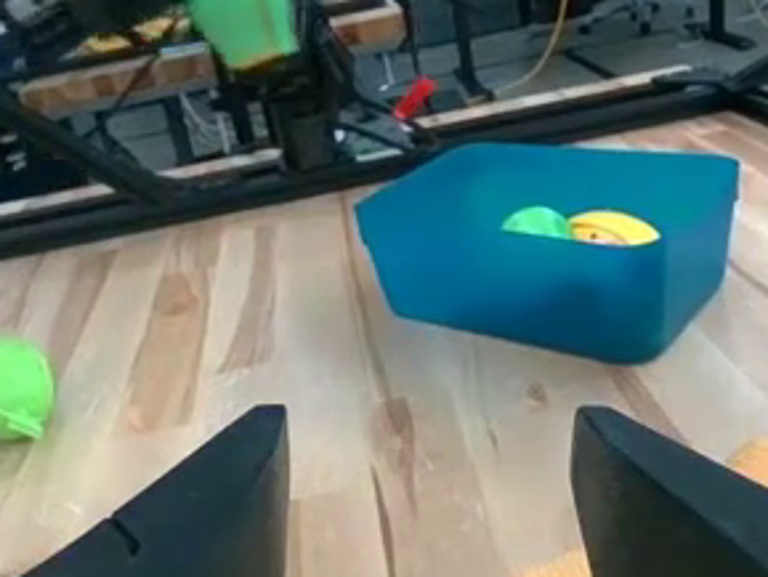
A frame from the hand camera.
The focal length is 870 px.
Given the lime toy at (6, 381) and the blue container at (583, 299), the object that is smaller in reality is the lime toy.
For the lime toy to get to the blue container at (583, 299), it must be dragged across the image to the right.
